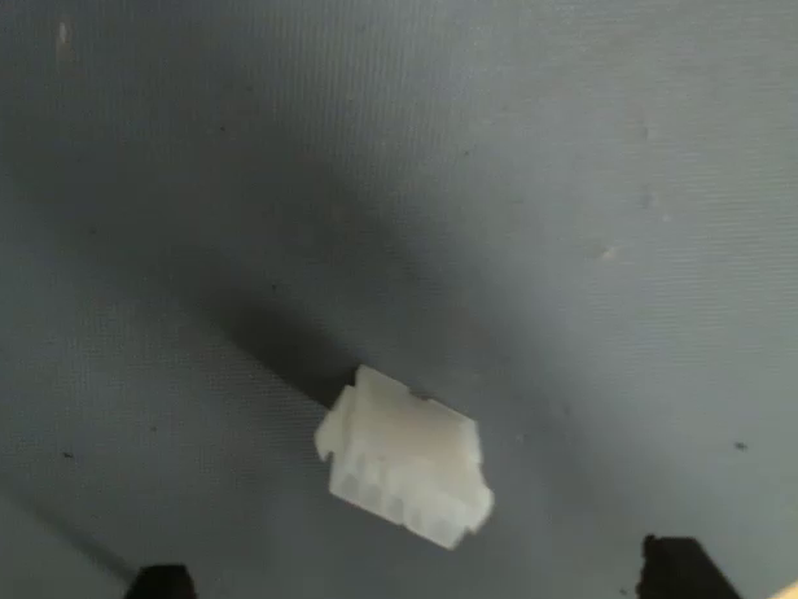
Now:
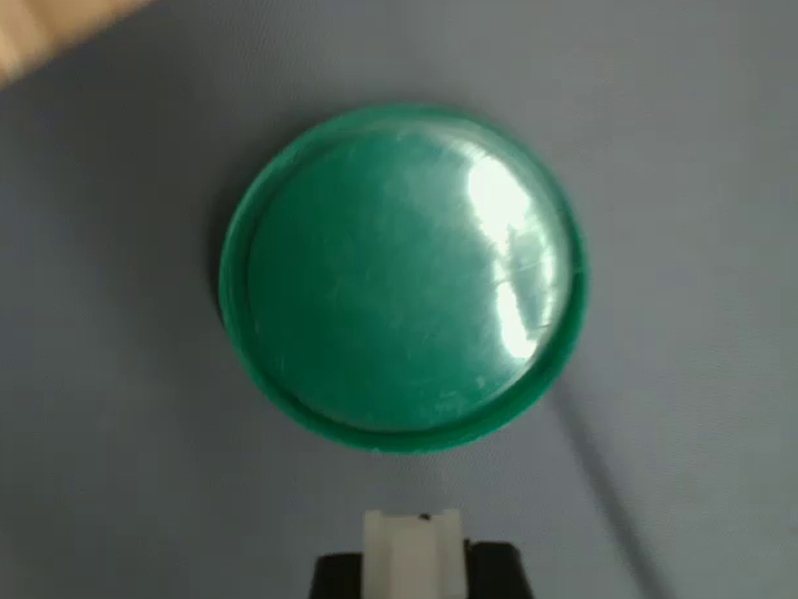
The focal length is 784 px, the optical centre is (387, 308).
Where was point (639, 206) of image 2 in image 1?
out of view
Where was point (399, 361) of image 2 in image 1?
out of view
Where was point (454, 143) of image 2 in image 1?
out of view
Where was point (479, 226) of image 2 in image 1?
out of view
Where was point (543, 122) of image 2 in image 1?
out of view
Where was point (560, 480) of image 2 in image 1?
out of view
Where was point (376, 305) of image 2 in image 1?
out of view
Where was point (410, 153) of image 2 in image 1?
out of view
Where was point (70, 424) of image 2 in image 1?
out of view
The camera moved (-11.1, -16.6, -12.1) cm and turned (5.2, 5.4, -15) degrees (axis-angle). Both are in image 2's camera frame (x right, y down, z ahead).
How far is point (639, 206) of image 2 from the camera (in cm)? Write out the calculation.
In image 1: out of view, so can't triangulate
Depth ≈ 19.0 cm
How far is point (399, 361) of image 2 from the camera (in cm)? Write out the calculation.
In image 1: out of view, so can't triangulate
Depth ≈ 19.8 cm
